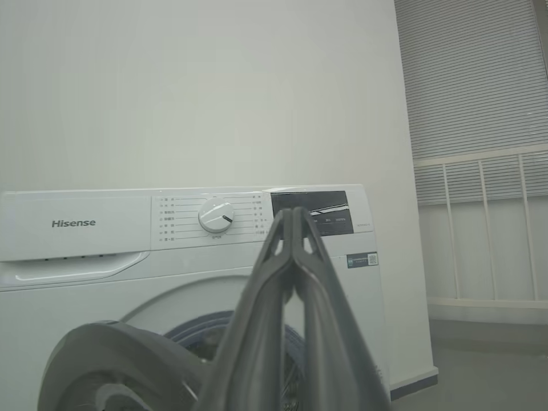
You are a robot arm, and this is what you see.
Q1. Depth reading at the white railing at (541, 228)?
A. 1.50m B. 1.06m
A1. A

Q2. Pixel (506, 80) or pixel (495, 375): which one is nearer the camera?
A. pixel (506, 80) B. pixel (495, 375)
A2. B

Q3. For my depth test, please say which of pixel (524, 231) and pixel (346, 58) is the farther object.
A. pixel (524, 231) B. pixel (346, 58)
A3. A

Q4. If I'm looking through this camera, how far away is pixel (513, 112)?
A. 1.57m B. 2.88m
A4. A

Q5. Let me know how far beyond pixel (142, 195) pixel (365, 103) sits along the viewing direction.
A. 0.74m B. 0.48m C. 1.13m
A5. A

